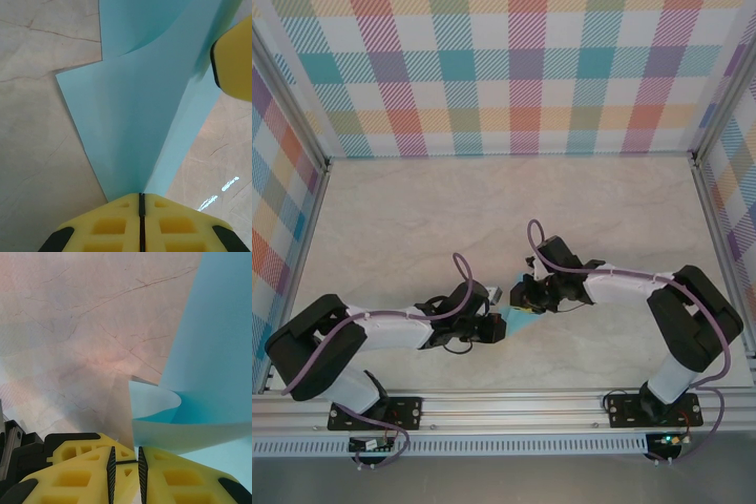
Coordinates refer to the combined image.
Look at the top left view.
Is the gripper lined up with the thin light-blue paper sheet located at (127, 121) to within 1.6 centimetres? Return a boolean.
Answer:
False
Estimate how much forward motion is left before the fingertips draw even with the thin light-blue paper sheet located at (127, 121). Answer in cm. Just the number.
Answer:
1.7
